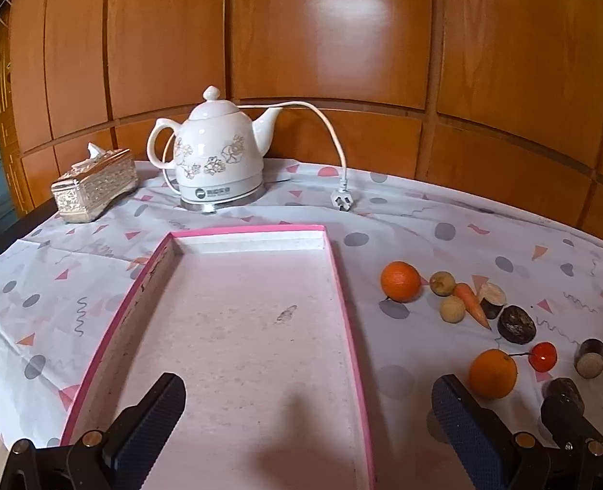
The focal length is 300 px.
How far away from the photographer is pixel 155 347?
0.21 metres

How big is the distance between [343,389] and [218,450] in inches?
3.69

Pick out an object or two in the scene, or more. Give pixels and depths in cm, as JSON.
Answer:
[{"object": "white electric kettle", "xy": [219, 153], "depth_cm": 40.9}, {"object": "pink-rimmed tray", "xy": [262, 353], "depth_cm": 21.2}, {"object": "tissue box", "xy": [93, 184], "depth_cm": 45.3}]

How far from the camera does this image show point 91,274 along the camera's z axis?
0.31 meters

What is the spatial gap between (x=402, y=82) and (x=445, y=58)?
0.09m

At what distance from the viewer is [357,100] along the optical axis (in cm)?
48.0

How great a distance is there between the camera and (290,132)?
53.9 centimetres

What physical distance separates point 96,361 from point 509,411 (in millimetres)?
315

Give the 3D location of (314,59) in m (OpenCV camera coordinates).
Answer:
(0.020, -0.335, 0.457)

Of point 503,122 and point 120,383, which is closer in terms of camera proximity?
point 120,383

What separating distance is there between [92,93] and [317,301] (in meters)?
0.83

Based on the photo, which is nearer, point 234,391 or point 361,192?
point 234,391

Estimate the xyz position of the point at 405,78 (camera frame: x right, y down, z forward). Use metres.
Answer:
(0.172, -0.292, 0.431)

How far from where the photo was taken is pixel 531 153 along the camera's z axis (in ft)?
1.34

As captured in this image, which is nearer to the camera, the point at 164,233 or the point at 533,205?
the point at 164,233

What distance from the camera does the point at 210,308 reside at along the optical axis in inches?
10.03

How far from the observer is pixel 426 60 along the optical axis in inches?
15.73

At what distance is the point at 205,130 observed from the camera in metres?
0.40
